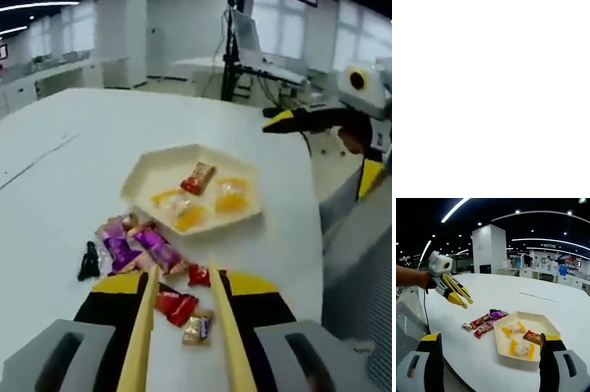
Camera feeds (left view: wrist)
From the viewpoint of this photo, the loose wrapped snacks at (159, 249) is 23.9 cm away.
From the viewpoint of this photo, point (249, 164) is 36.5 cm away.
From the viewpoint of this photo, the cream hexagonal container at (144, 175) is 35.7 cm away.
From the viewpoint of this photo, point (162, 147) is 46.3 cm away.
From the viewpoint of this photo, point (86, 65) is 229.6 cm away.
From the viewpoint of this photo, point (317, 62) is 323.0 cm away.
